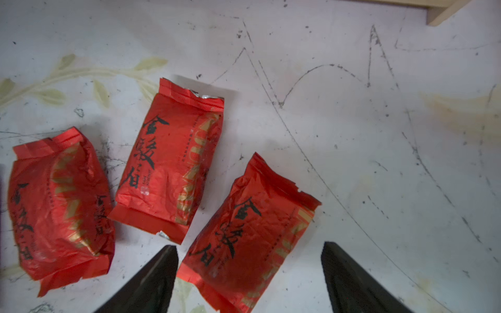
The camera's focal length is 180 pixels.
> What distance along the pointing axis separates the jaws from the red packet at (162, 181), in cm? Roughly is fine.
3 cm
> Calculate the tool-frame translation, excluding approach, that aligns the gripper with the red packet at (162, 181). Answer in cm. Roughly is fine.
6 cm left, 2 cm up
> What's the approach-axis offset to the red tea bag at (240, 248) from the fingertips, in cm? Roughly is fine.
1 cm
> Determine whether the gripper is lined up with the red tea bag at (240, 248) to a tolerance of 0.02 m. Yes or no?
yes
